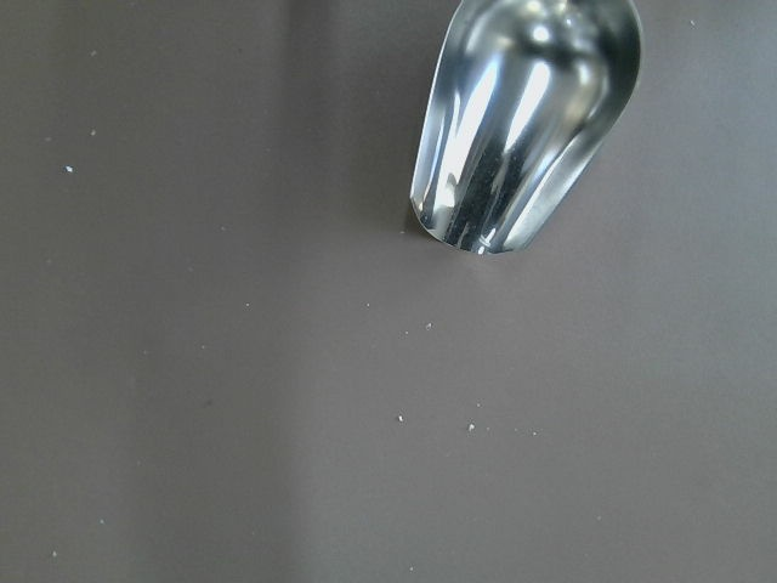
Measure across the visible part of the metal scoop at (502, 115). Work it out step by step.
Actual size: about 9.5 cm
Edges: (429, 99), (605, 138)
Size in pixels = sqrt((605 - 429)^2 + (138 - 99)^2) = 180 px
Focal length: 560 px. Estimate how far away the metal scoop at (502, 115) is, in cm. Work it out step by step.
Depth = focal length * actual size / size in pixels = 560 * 9.5 / 180 = 29.6 cm
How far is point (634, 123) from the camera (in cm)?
31.8
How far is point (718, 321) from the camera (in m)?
0.326
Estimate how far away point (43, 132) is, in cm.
30.1
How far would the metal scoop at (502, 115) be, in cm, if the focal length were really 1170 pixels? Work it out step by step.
Depth = focal length * actual size / size in pixels = 1170 * 9.5 / 180 = 61.8 cm
